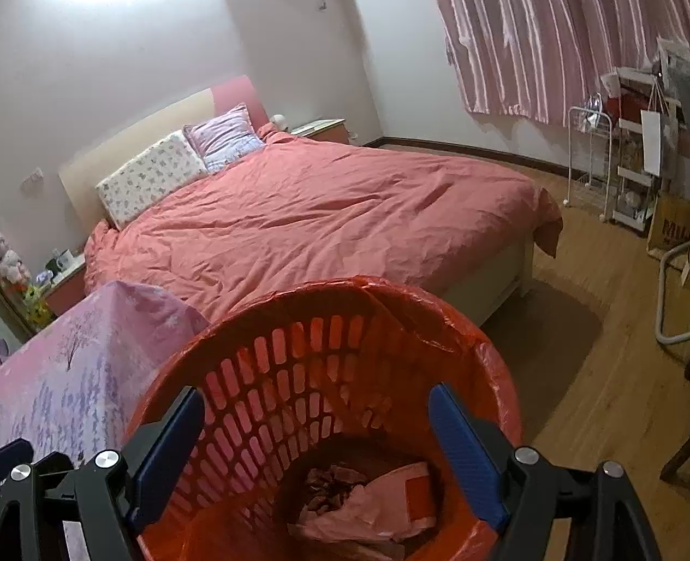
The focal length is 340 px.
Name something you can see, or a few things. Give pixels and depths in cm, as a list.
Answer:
- crumpled pink wrapper [373,507]: 30.9 cm
- red slotted trash basket [493,382]: 17.1 cm

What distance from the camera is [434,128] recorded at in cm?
248.7

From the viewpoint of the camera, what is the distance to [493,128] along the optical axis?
6.767ft

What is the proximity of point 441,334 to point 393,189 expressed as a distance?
84.2 cm

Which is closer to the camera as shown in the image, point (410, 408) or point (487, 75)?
point (410, 408)

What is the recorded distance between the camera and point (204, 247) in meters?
1.065

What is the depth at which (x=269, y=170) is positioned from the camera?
159.6cm

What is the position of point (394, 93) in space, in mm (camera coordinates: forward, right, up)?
(2550, 449, 1598)

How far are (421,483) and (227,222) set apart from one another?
1106 millimetres

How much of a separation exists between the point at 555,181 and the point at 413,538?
2.109 metres

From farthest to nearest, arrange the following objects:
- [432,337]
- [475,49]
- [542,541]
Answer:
1. [475,49]
2. [432,337]
3. [542,541]

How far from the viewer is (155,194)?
1.736 m

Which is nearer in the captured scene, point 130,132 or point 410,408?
point 410,408

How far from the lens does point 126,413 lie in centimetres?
23.8

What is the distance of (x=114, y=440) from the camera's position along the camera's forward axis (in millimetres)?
198

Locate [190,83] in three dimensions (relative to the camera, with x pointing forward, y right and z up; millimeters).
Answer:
(1859, -1027, 1379)

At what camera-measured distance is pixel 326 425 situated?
38.1 centimetres

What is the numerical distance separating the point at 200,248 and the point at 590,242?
1.635 meters
